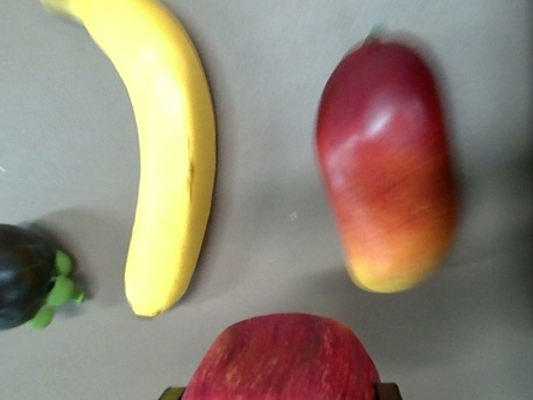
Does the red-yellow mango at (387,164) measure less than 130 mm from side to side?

Yes

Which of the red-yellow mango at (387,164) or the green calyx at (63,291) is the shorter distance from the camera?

The red-yellow mango

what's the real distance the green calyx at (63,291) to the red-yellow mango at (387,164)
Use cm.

21.7 cm

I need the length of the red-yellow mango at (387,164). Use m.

0.116 m

